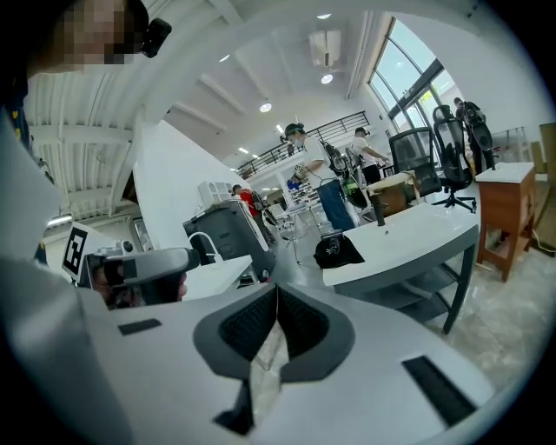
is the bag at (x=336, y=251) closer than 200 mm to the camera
no
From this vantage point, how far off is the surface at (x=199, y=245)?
57.8 in
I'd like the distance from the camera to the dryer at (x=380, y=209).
23.3 in
